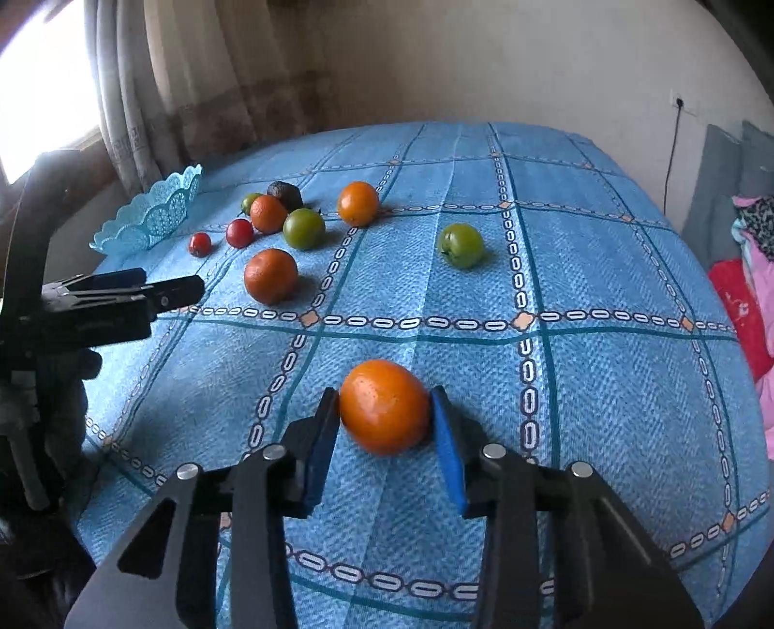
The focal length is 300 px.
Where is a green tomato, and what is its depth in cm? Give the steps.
Position in the image: (460, 243)
Endpoints: (444, 228), (478, 262)
Size in pixels = sqrt((478 - 444)**2 + (262 - 228)**2) = 48 px
Physical size ~ 3.0 cm
Depth = focal length * physical size / size in pixels = 300 * 3.0 / 48 = 18.8 cm
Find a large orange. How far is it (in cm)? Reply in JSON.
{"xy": [358, 200], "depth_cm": 22.8}
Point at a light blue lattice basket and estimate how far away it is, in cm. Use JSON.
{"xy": [157, 213], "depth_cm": 27.1}
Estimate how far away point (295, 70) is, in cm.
83.4
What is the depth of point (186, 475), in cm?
6.1
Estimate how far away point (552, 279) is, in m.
0.161
